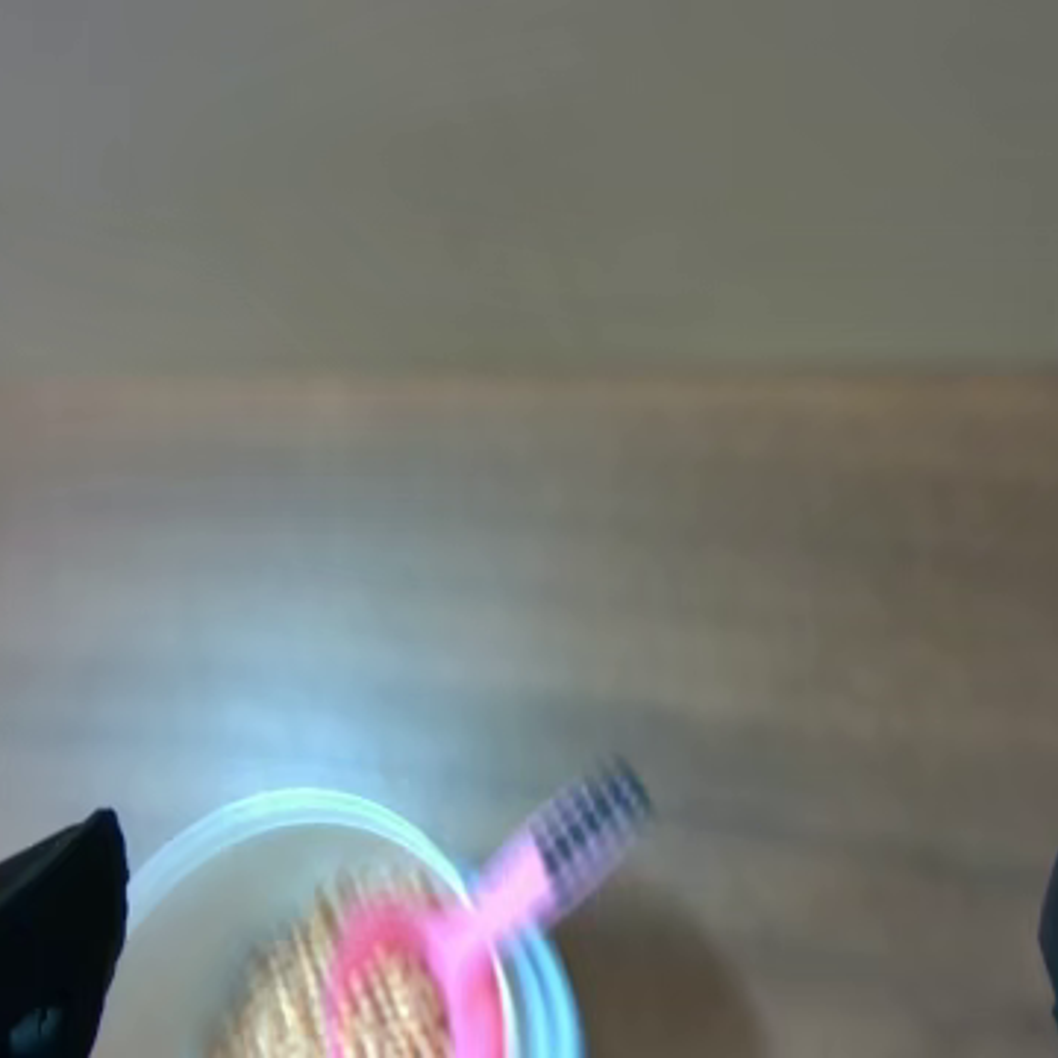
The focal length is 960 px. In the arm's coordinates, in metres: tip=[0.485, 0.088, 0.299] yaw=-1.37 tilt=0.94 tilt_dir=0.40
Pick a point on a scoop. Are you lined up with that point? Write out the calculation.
Scoop: at (553, 862)
Going straight down, the gripper lands at: (797, 993)
Offset right in the picture ≈ -0.060 m
Offset up in the picture ≈ 0.032 m
Picture right, in the arm's axes = (cos(yaw), sin(yaw)) = (cos(-1.37), sin(-1.37)) = (0.199, -0.980)
Picture up, in the arm's axes = (-sin(yaw), cos(yaw)) = (0.980, 0.199)
Move = offset right * picture right + offset up * picture up = -0.060 * (0.199, -0.980) + 0.032 * (0.980, 0.199) = (0.019, 0.065) m
New position = tip + move = (0.485, 0.088) + (0.019, 0.065) = (0.504, 0.153) m
Length of the move = sqrt(0.019^2 + 0.065^2) = 0.068 m
Lined up (within 0.02 m)? 0.068 >= 0.02, so no
